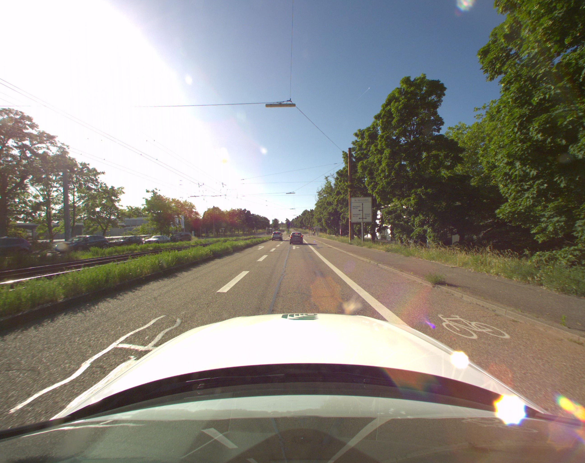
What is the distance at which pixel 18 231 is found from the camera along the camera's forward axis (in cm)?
2538

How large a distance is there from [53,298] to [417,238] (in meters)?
17.8

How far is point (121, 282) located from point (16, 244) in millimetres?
18758

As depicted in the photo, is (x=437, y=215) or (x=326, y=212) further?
(x=326, y=212)

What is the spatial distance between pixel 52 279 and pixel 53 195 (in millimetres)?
38176

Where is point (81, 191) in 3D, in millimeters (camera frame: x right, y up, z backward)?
(-29329, 5232, -29815)

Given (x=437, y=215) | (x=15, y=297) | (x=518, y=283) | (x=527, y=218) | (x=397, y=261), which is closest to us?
(x=15, y=297)

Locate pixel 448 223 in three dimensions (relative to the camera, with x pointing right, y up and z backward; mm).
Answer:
(9397, 430, -13535)

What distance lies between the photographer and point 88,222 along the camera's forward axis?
114 ft

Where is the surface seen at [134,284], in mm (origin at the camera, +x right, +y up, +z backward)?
(-4770, -1558, -6424)

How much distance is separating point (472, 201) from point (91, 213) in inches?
1670

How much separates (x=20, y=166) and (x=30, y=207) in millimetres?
8812

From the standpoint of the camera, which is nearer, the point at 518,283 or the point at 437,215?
the point at 518,283

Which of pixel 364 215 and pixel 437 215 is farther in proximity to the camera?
pixel 364 215

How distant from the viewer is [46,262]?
36.5 feet

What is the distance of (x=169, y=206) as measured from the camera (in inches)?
1664

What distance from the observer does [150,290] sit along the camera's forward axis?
572cm

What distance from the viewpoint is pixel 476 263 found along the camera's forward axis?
8.08 m

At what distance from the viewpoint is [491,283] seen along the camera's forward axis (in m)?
5.85

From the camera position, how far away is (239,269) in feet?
29.0

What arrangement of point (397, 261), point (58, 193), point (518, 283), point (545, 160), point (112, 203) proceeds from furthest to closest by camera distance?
point (112, 203) > point (58, 193) > point (397, 261) > point (518, 283) > point (545, 160)

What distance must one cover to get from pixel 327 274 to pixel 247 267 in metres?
3.69

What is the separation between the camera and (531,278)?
19.4 ft
